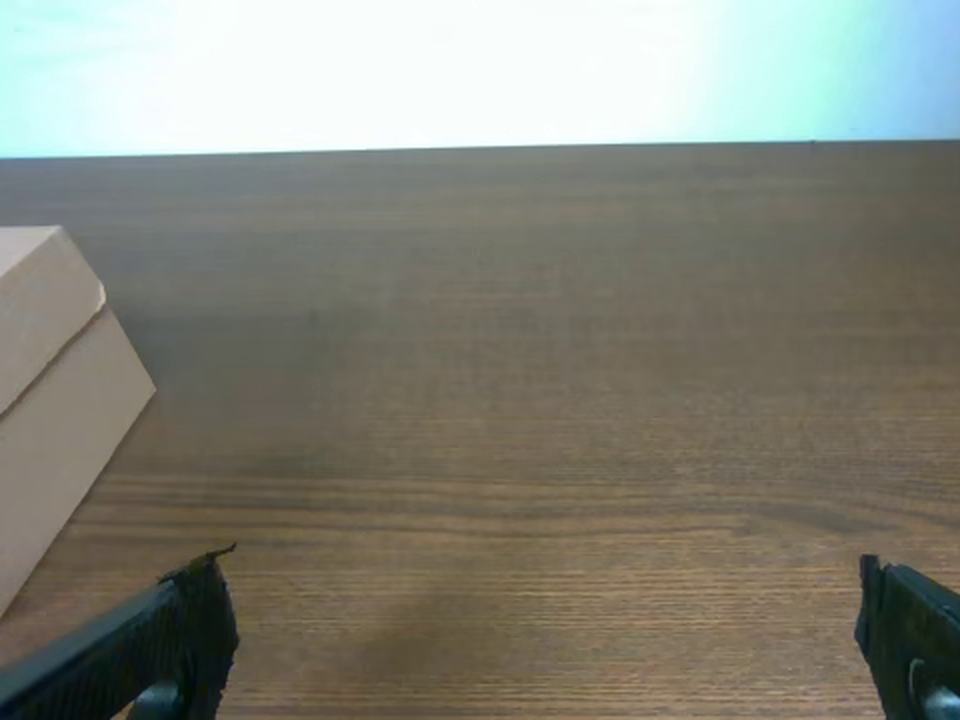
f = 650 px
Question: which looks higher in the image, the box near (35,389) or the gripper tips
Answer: The box near (35,389)

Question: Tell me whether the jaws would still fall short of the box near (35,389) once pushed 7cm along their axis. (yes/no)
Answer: Yes

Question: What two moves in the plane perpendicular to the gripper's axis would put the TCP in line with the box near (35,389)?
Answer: 21.3cm left / 5.0cm down

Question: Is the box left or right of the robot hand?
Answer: left

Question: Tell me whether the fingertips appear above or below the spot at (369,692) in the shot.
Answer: Above

